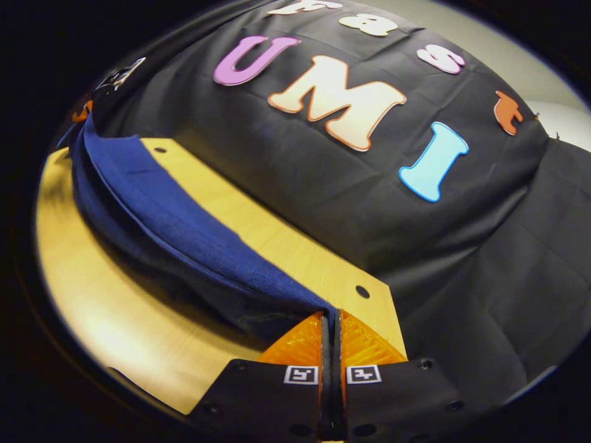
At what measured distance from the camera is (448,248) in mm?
578

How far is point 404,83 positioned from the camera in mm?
412

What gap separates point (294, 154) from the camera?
562 mm

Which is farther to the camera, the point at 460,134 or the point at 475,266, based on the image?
the point at 475,266

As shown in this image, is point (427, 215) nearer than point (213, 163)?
Yes

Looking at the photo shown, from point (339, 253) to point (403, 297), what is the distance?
369mm

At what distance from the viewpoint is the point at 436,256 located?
0.60 m

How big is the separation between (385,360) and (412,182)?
1.935 ft

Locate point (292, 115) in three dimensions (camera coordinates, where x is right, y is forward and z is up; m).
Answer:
(-0.024, 0.514, 0.360)

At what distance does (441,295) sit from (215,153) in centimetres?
110.0

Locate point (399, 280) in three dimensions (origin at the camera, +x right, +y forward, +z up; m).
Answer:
(0.396, 0.653, -0.262)

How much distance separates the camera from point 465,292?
0.51 metres

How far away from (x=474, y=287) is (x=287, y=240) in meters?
0.75

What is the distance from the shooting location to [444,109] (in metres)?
0.41

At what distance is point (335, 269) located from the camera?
57.4 centimetres

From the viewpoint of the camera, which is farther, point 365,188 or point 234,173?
point 234,173

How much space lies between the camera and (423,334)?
563mm

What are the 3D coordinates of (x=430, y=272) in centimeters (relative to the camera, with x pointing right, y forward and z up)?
(51.9, 61.3, -22.8)

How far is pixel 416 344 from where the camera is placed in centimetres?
55.8

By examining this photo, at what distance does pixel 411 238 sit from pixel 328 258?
0.30m

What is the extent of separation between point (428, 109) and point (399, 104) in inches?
4.32
